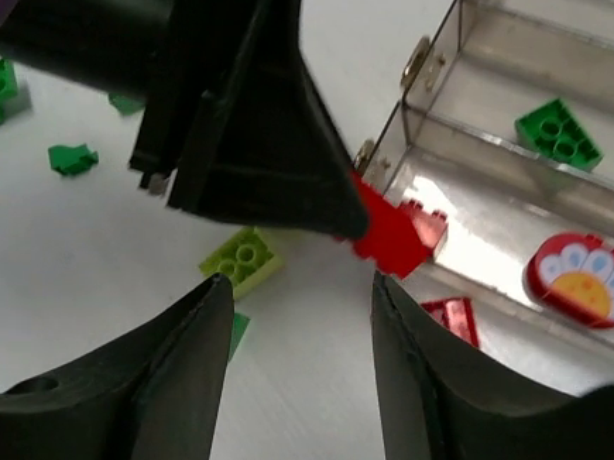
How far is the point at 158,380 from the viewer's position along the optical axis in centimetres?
8.6

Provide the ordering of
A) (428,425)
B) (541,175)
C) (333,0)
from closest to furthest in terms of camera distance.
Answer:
(428,425) < (541,175) < (333,0)

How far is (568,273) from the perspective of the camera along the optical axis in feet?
0.996

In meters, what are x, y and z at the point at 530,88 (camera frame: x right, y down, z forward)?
(0.153, -0.097, 0.372)

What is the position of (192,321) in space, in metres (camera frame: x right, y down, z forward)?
(-0.022, 0.018, 0.108)

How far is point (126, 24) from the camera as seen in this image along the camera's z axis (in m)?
0.183

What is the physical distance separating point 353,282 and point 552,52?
0.634 feet

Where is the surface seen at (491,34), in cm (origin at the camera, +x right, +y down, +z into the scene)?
(12.2, -12.9, 35.8)

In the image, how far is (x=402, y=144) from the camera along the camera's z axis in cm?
36.7

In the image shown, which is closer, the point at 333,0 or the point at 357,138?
the point at 357,138

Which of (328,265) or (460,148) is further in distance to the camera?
(328,265)

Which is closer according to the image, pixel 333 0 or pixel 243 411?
pixel 243 411

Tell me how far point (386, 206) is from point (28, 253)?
30.9cm

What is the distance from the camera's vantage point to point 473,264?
0.351 meters

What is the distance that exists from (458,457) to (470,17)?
342 millimetres

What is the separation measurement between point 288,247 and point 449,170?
12.1cm

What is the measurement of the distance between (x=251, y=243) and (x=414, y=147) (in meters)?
0.129

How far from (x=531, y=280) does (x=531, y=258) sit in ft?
0.050

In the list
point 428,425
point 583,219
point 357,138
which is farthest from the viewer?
point 357,138

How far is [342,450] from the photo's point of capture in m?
0.339

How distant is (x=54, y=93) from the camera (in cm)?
46.6

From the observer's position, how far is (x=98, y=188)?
0.431m

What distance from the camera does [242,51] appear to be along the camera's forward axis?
17.9 centimetres
